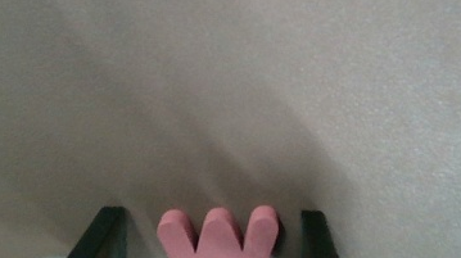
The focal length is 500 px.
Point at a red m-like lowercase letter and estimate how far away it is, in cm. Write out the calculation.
Location: (217, 247)
Endpoints: (165, 253), (273, 248)
Size in pixels = sqrt((273 - 165)^2 + (253 - 248)^2) = 108 px
Physical size: about 3.2 cm
Distance = focal length * physical size / size in pixels = 500 * 3.2 / 108 = 14.8 cm
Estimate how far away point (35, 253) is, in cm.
15.4
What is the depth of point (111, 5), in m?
0.145
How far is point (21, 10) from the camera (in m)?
0.145
